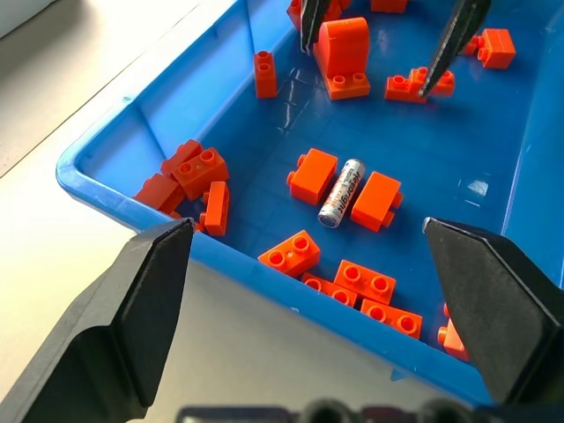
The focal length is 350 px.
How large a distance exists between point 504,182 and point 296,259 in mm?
132

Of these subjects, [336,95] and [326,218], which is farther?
[336,95]

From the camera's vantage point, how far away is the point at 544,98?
21.7 cm

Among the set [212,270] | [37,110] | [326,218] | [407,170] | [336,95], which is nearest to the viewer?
[212,270]

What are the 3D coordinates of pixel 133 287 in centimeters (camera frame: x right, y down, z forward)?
(-2.8, 1.4, 6.6)

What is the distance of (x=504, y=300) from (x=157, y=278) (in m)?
0.07

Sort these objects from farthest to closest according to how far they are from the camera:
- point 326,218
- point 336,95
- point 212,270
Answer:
point 336,95 → point 326,218 → point 212,270

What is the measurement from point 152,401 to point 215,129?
185 mm

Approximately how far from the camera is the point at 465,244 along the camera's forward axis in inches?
3.27

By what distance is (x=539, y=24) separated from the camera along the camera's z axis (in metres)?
0.26

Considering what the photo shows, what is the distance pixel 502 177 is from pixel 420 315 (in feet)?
0.33

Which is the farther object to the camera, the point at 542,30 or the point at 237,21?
the point at 542,30

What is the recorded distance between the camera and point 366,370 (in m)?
0.16

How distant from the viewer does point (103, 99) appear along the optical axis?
0.903 ft

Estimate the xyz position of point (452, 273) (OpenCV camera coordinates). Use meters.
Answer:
(0.044, 0.016, 0.089)

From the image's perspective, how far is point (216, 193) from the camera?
0.609ft

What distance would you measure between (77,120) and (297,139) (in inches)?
6.86

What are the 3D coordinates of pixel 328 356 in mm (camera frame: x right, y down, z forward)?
(23, 69, 167)

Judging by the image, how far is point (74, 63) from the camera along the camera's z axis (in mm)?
298

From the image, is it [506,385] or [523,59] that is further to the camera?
[523,59]

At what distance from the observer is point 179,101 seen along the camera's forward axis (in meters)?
0.20

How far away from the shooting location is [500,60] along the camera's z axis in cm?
23.9

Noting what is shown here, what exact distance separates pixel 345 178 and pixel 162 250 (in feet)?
0.43
